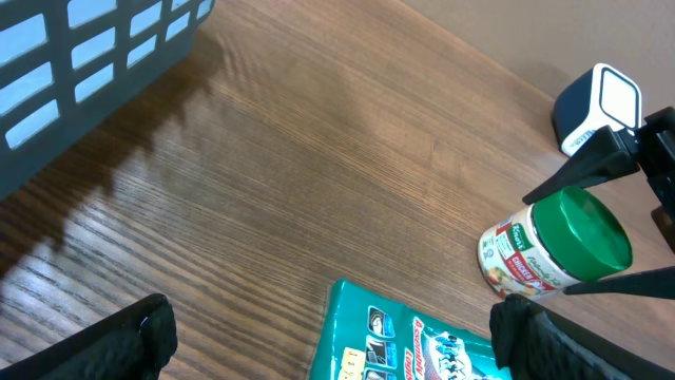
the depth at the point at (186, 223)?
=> ~0.204 m.
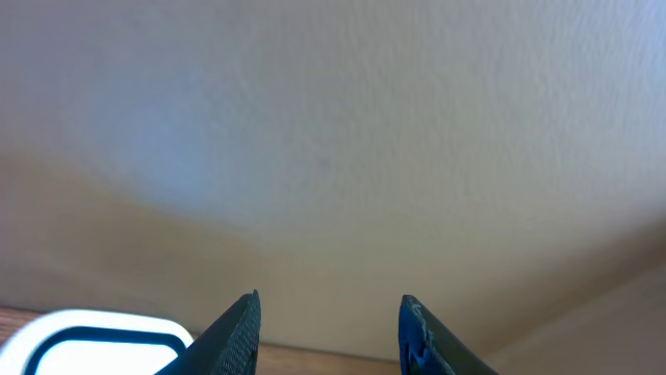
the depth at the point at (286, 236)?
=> ~0.249 m.
